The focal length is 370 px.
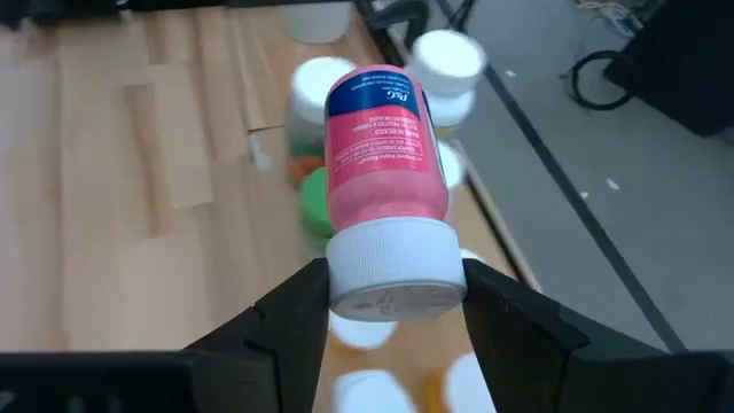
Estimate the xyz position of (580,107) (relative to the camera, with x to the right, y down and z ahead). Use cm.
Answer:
(102.3, -48.1, 174.7)

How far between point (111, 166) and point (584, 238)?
150.3 centimetres

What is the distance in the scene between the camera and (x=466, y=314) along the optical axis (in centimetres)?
10.0

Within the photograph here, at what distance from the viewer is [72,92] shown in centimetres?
41.1

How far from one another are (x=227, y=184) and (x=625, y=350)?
0.378 metres

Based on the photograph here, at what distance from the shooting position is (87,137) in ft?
1.268

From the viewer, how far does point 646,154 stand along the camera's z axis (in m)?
1.652

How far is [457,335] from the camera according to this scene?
305mm

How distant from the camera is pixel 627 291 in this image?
4.314ft

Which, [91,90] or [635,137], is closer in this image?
[91,90]

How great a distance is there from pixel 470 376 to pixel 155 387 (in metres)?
0.226

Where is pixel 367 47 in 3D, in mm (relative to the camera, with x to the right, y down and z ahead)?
(4, -226, 519)

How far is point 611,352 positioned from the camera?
0.187ft

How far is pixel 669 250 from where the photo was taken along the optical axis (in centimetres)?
142.5

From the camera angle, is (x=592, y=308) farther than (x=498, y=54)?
No

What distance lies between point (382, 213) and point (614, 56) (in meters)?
2.119

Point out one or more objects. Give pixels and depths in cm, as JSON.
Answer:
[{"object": "pink medicine bottle", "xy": [384, 145], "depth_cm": 10.3}]

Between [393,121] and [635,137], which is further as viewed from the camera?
[635,137]
